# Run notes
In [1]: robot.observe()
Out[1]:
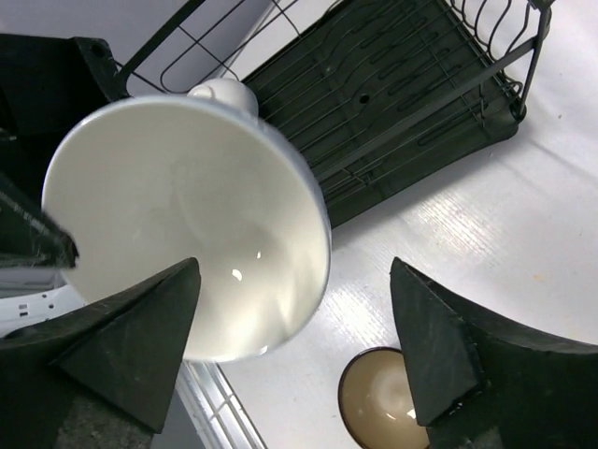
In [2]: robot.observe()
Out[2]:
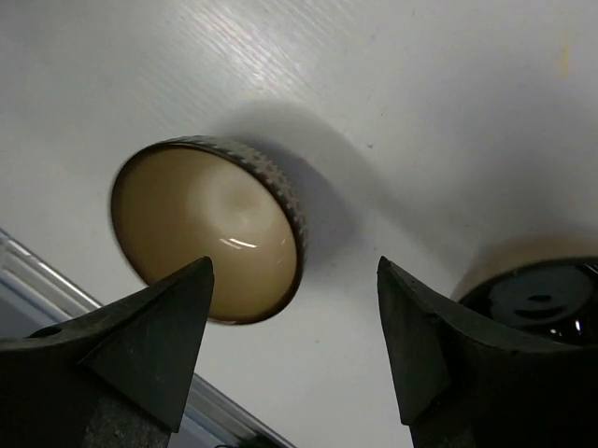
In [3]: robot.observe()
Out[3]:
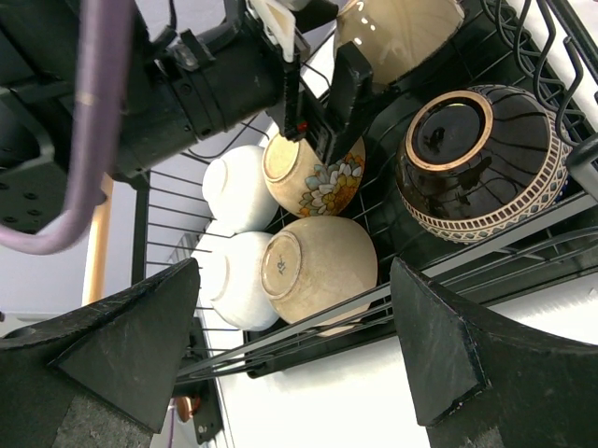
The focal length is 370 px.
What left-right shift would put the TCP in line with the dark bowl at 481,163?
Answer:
4 inches to the right.
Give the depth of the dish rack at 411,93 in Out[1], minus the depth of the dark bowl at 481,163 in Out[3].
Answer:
10 inches.
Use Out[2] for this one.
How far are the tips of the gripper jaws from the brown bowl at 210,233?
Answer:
About 5 inches.
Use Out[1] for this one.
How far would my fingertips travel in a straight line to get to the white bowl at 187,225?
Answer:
About 2 inches.
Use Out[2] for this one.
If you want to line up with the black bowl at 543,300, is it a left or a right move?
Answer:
Right.
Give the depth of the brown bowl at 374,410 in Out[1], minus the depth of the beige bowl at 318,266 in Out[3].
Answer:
5 inches.
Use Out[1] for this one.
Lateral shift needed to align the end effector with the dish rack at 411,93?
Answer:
5 inches to the right.
